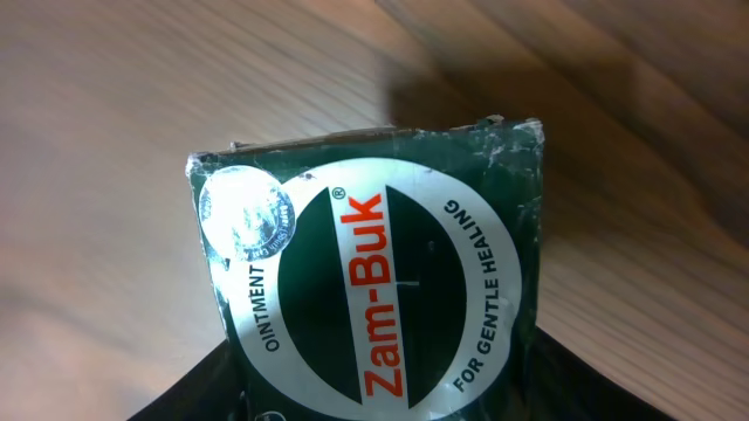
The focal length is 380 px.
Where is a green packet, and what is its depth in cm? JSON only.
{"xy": [370, 232], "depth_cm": 6.8}
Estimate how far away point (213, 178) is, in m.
0.07
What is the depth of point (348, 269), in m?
0.07
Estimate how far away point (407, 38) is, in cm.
11.8
